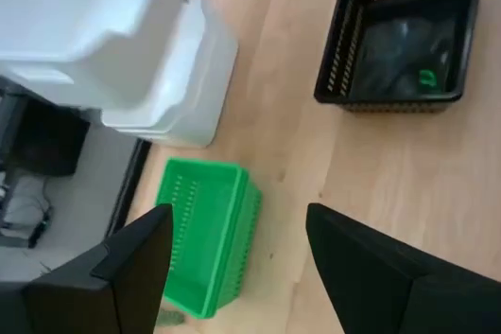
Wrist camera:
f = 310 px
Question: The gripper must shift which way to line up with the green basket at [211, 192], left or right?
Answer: left

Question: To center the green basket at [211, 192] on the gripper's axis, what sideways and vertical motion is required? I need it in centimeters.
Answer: Shift 1.3 cm left and 11.4 cm down.

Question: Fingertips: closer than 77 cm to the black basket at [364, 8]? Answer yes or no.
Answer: Yes.

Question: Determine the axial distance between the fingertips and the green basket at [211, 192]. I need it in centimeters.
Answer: The green basket at [211, 192] is 27.1 cm ahead.

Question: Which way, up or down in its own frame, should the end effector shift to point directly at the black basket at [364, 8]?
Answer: It's up.

